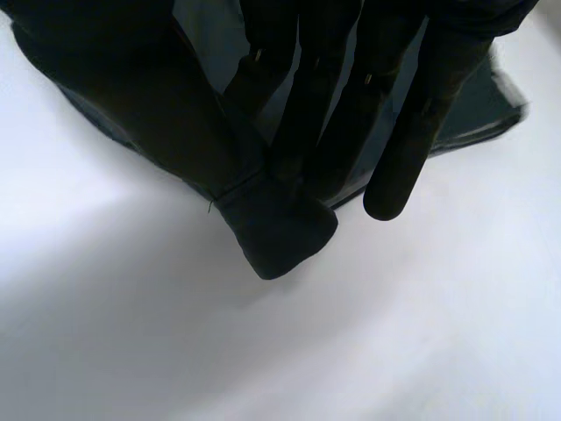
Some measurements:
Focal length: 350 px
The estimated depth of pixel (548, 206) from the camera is 36 cm.
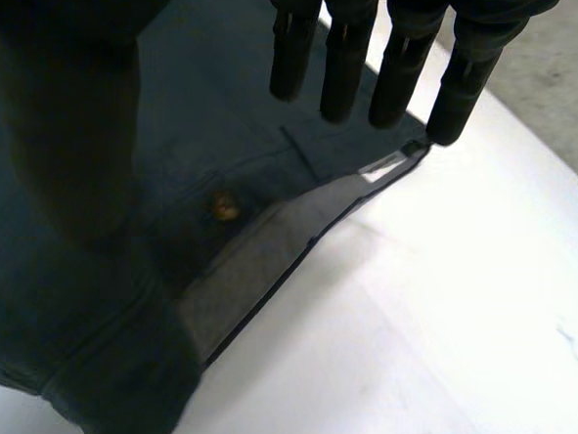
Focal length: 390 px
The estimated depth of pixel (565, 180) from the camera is 57 cm.
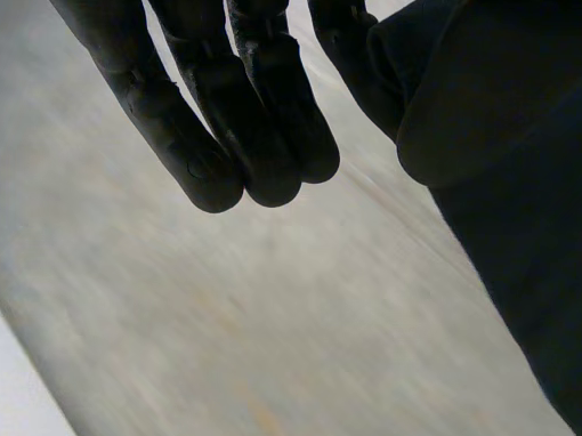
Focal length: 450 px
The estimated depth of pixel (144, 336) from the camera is 64 cm.
